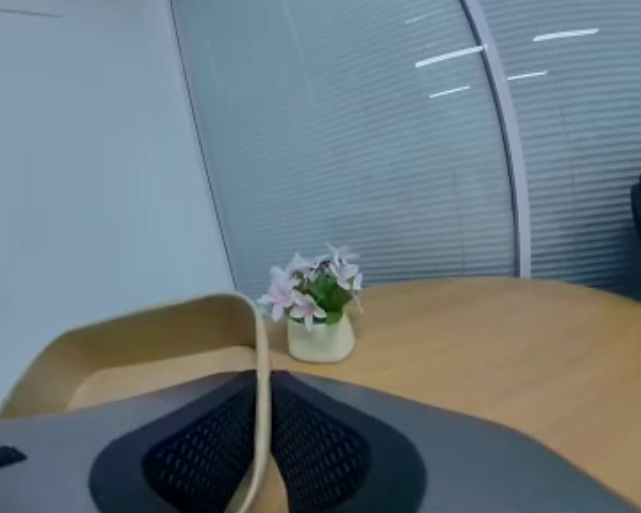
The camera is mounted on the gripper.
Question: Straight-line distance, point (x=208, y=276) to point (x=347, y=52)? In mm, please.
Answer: About 1016 mm, straight-line.

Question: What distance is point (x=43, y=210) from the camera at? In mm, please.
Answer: Approximately 607 mm.

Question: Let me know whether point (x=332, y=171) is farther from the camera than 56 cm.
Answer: Yes.

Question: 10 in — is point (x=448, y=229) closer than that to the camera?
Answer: No.

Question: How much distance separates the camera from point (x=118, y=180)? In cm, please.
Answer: 85.0 cm from the camera.

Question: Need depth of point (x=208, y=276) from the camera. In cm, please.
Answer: Point (x=208, y=276) sits about 111.6 cm away.

